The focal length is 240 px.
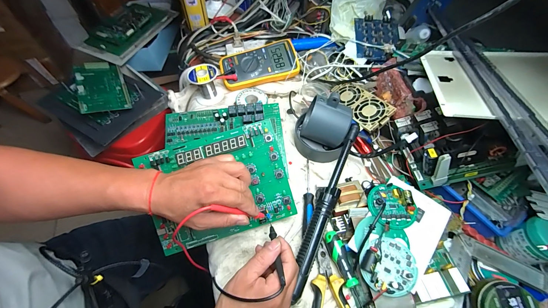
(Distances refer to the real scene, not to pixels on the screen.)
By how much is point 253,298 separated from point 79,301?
264 millimetres

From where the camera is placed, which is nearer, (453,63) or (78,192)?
(78,192)

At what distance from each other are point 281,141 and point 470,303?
37.7 centimetres

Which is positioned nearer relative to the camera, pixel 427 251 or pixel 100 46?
pixel 427 251

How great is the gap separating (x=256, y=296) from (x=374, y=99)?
0.405 meters

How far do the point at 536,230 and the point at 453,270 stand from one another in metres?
0.134

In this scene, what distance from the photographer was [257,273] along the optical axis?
302 mm

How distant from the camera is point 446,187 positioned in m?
0.401

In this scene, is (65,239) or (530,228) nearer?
(530,228)

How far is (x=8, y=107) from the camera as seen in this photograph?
1171 mm

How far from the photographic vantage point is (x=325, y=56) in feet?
2.027

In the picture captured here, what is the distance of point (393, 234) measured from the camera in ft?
1.153

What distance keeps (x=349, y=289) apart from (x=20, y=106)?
64.00 inches

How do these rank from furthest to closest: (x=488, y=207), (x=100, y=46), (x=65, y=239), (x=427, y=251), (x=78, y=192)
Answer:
(x=100, y=46), (x=65, y=239), (x=488, y=207), (x=427, y=251), (x=78, y=192)

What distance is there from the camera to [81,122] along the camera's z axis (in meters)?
0.693

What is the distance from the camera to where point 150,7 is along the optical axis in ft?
2.957

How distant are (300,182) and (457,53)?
1.132 feet

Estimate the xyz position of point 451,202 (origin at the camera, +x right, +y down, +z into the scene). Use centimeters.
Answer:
(28.7, 7.9, 39.2)

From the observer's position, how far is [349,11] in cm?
60.3

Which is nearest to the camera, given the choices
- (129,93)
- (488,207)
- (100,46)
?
(488,207)

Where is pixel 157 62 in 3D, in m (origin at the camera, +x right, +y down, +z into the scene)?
(-0.415, -0.325, 0.864)

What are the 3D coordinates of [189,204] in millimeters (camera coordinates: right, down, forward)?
(-103, 61, 294)

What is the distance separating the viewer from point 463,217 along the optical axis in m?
0.387
